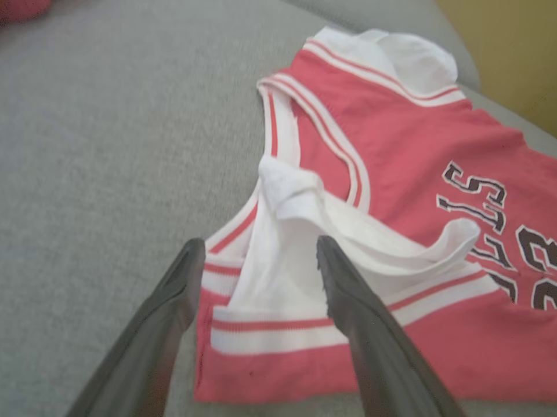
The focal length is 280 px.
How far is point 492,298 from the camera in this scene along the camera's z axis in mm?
158

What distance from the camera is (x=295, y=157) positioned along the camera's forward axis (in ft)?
0.580

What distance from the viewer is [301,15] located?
31.3 cm

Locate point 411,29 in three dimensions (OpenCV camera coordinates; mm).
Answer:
(247, -334, 546)

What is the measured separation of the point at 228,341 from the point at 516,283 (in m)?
0.200

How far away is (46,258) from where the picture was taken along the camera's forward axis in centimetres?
10.6

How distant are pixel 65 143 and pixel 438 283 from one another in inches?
8.00

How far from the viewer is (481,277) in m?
0.159

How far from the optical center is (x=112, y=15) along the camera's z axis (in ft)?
0.633

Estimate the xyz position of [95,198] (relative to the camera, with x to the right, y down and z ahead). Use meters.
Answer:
(-0.084, -0.005, 0.124)

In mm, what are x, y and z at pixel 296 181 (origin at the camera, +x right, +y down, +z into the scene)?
(8, -13, 136)

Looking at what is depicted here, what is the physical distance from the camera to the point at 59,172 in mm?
123

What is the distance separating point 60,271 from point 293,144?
0.139 metres

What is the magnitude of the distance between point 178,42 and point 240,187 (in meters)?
0.127

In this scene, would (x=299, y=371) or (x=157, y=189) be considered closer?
(x=299, y=371)

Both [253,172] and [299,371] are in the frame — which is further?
[253,172]

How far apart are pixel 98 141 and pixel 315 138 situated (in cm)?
12.8

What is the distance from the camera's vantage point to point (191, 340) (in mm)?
113

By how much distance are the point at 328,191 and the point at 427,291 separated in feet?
0.247

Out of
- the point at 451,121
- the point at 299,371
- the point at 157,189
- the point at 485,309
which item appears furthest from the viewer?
the point at 451,121

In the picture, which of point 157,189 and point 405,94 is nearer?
point 157,189

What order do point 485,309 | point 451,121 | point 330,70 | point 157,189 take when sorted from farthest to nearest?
point 451,121, point 330,70, point 485,309, point 157,189

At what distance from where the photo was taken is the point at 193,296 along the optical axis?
8.2 cm
